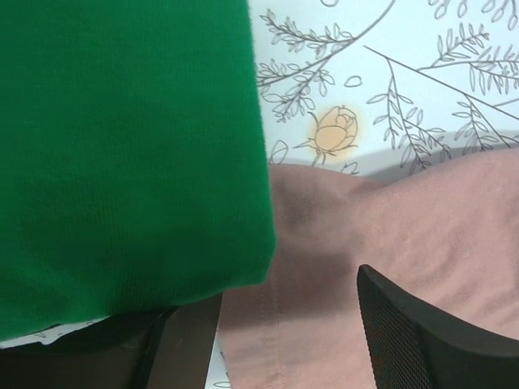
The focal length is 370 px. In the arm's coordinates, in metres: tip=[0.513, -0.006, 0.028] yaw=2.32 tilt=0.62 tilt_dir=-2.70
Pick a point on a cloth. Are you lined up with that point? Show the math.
Cloth: pixel (487, 235)
Where the gripper would land if lowered vertically: (282, 262)
Error right in the picture ≈ 0.089 m
Error up in the picture ≈ 0.011 m
Picture right, in the arm's axes = (cos(yaw), sin(yaw)) = (cos(2.32), sin(2.32)) = (-0.681, 0.732)
Picture up, in the arm's axes = (-sin(yaw), cos(yaw)) = (-0.732, -0.681)
Move = error right × picture right + error up × picture up = 0.089 × (-0.681, 0.732) + 0.011 × (-0.732, -0.681) = (-0.069, 0.058) m
Goal = tip + move = (0.513, -0.006) + (-0.069, 0.058) = (0.444, 0.052) m
Distance to move = √((-0.069)² + 0.058²) = 0.090 m
Lined up (within 0.02 m)? 0.090 ≥ 0.02, so no
